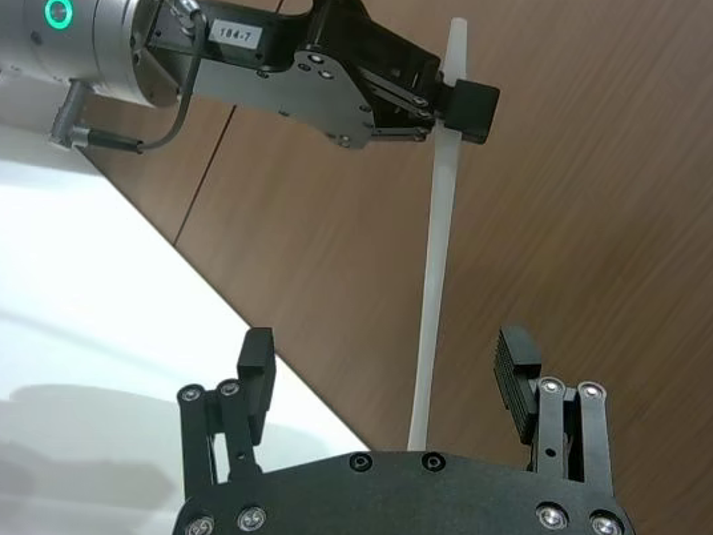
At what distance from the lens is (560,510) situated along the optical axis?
0.360ft

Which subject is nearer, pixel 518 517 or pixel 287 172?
pixel 518 517

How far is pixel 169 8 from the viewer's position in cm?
22.2

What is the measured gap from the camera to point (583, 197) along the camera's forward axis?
446 millimetres

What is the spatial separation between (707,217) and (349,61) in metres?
0.339

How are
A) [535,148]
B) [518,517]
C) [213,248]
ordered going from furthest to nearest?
[213,248] → [535,148] → [518,517]

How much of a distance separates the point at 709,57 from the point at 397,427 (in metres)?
0.417

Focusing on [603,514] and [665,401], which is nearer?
[603,514]

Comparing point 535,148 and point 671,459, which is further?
point 535,148

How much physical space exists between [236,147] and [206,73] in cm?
48.0

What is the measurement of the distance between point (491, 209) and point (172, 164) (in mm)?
528

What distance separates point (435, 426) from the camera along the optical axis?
0.504 metres

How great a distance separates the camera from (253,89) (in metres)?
0.237

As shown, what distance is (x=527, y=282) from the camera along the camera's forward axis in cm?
46.6

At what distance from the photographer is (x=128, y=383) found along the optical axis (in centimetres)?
47.8

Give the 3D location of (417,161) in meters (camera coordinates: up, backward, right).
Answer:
(0.108, -0.535, 0.061)

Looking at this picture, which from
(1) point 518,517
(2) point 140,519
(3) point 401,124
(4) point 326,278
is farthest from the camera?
(4) point 326,278

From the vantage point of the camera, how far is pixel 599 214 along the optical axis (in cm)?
43.9

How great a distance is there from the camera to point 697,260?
398 mm

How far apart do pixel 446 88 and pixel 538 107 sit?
0.298 metres

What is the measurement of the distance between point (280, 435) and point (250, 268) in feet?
0.720

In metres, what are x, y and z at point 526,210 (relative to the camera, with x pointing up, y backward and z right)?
(0.051, -0.472, 0.153)

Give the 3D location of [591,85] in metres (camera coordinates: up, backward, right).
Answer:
(0.156, -0.449, 0.202)
